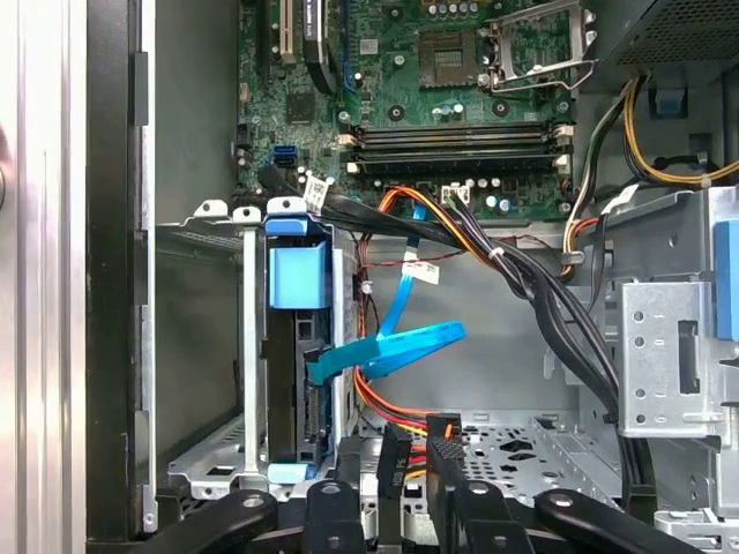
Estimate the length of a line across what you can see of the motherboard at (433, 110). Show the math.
Real size ≈ 24.2 cm
Edge pixels: (239, 110), (570, 110)
Apparent size = 570 - 239 = 331 px
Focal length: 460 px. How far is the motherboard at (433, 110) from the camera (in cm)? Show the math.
Depth = focal length · real size / apparent size = 460 · 24.2 / 331 = 33.6 cm
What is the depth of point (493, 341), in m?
0.344
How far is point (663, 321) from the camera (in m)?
0.177
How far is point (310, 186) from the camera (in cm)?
26.6
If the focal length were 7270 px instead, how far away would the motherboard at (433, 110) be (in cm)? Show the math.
Depth = focal length · real size / apparent size = 7270 · 24.2 / 331 = 531.5 cm
